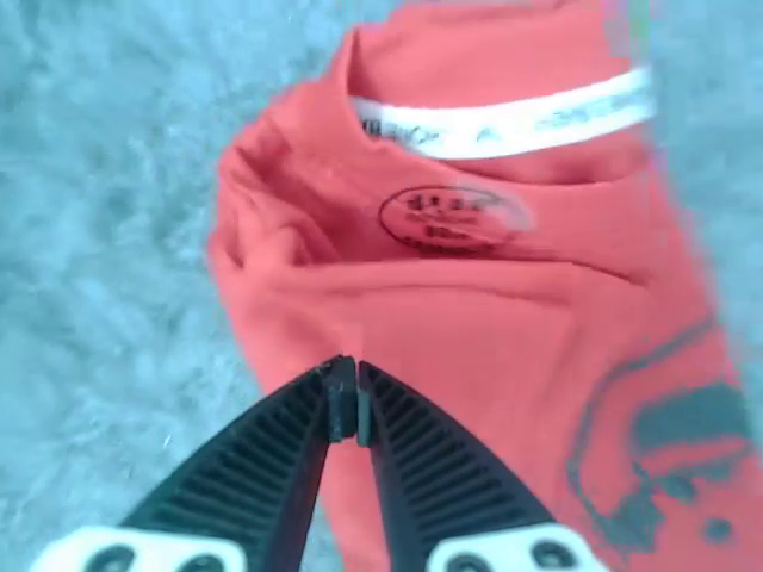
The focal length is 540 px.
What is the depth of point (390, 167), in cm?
12.7
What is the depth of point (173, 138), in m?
0.13
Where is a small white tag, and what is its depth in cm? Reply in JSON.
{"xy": [602, 107], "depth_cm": 13.2}
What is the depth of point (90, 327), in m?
0.15
